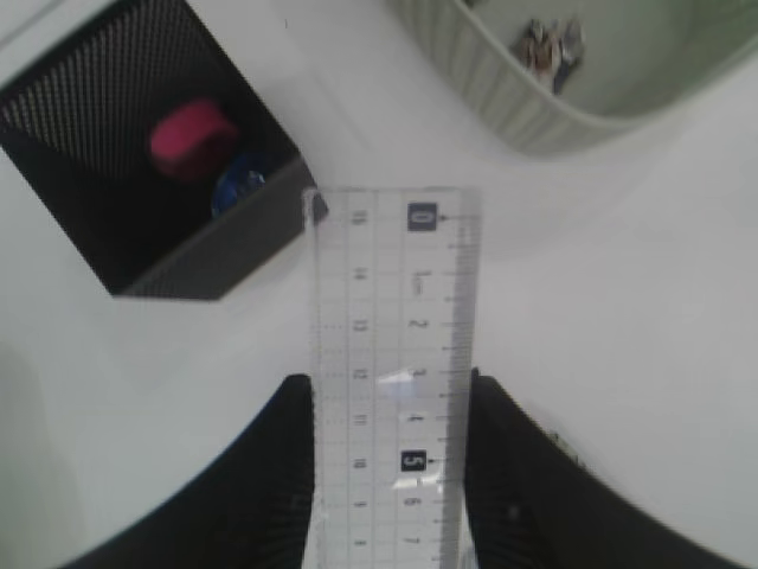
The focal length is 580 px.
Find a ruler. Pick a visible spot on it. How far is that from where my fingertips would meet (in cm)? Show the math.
Where the fingertips would meet: at (390, 418), depth ≈ 12.0 cm
Ruler: at (393, 254), depth ≈ 10.7 cm
Ahead = object depth − fingertip depth = 10.7 − 12.0 = -1.3 cm
Right of the fingertips ≈ 0.0 cm
Down from the fingertips ≈ -3.4 cm
Total distance = √(ahead² + right² + down²) = √((-1.3)² + 0.0² + (-3.4)²) = 3.6 cm
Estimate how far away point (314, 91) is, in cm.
28.8
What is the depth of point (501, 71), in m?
0.21
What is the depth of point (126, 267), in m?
0.19
